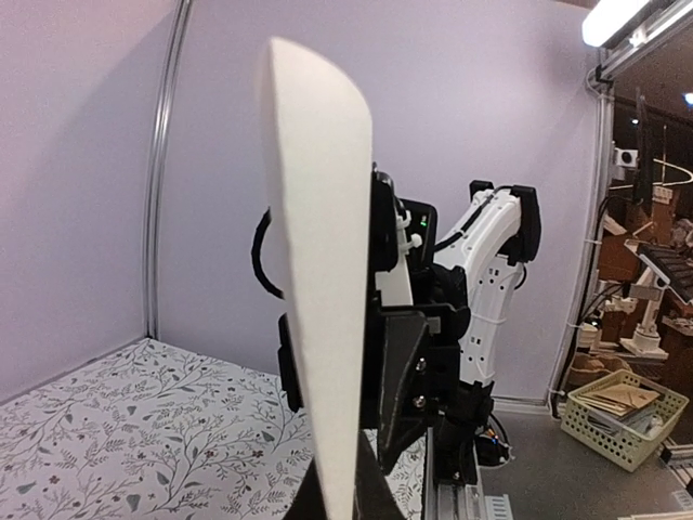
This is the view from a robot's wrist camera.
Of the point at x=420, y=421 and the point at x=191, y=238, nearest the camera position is the point at x=420, y=421.
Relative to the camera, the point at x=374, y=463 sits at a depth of 7.3 centimeters.
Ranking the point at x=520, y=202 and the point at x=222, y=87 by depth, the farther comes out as the point at x=222, y=87.
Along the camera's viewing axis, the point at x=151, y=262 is 87.5 centimeters out.
